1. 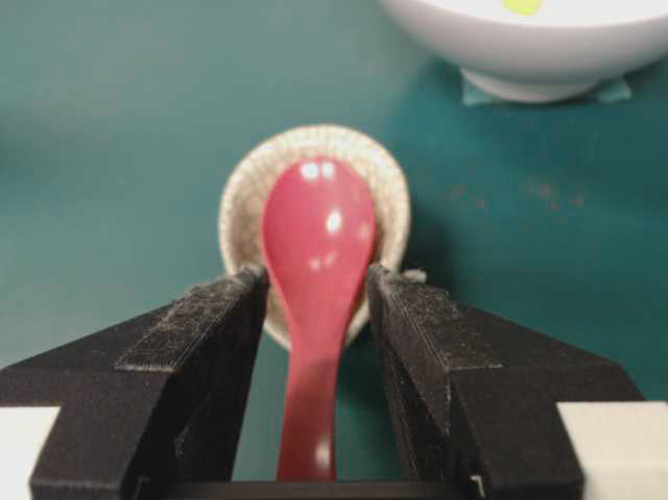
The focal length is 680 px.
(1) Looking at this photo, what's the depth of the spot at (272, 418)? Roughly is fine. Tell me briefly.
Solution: Maybe 210 millimetres.
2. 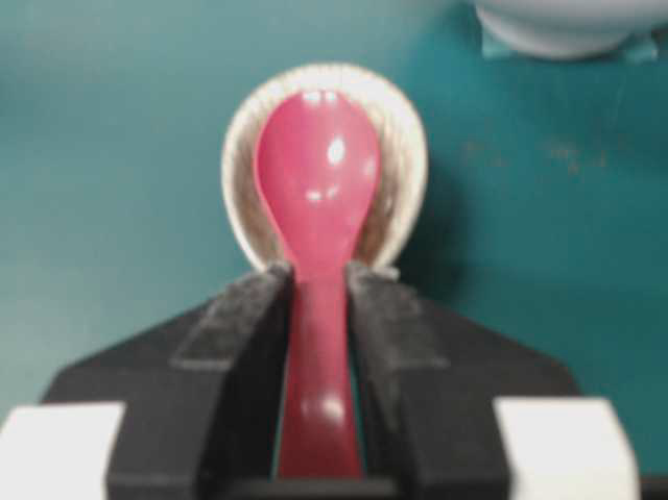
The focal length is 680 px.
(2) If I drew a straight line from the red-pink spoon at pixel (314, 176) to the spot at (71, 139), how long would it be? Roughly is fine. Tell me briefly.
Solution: Straight line: 111 millimetres.
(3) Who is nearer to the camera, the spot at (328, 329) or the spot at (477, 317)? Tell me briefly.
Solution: Going with the spot at (328, 329).
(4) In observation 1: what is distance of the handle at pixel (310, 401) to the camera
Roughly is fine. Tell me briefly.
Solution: I'd estimate 163 millimetres.
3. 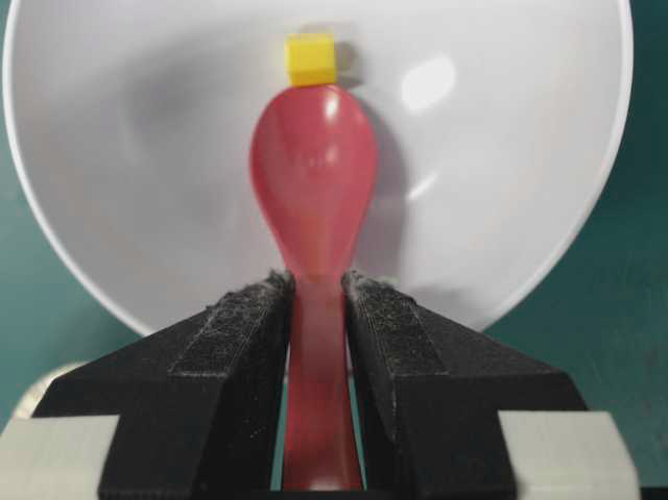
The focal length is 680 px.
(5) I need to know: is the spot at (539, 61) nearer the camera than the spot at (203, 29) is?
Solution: yes
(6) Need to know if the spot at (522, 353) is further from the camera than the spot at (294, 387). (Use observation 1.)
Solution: no
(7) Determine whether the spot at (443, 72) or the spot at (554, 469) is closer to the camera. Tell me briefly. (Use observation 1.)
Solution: The spot at (554, 469) is closer to the camera.
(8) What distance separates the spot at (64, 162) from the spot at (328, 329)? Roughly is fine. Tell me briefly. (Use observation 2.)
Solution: 142 millimetres
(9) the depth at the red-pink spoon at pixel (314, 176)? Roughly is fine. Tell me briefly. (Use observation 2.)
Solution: I'd say 197 millimetres.
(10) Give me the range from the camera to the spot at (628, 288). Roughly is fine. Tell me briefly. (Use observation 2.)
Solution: It's about 209 millimetres away.
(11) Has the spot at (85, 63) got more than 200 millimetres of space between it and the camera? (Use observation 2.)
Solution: yes
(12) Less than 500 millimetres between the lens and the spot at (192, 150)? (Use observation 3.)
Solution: yes
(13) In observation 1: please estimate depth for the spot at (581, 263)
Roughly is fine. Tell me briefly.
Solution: 231 millimetres from the camera.
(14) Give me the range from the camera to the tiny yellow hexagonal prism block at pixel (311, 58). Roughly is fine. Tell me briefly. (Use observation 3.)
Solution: Its depth is about 210 millimetres.
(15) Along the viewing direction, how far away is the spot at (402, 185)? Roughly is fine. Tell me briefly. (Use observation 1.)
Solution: Estimated at 219 millimetres.
